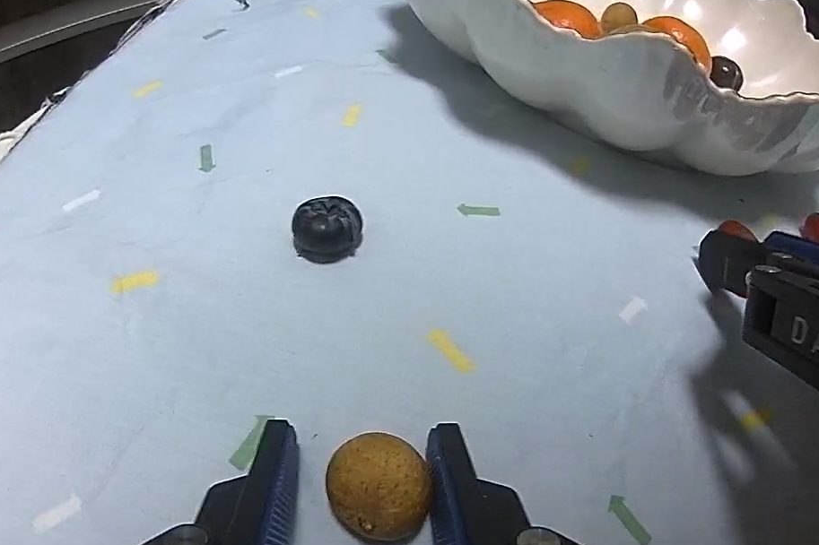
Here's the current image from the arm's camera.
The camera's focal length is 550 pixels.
### Depth estimate for the blueberry, please. No need to be exact. Use a full sentence.
From the lens, the blueberry is about 163 mm away.

### How much jaw opening does the blueberry require? No need to be exact. Use a full sentence.
The blueberry measures 22 mm across.

### how far away is the blue cloth from the camera in this shot
No need to be exact. Use a full sentence.
The blue cloth lies at roughly 171 mm from the camera.

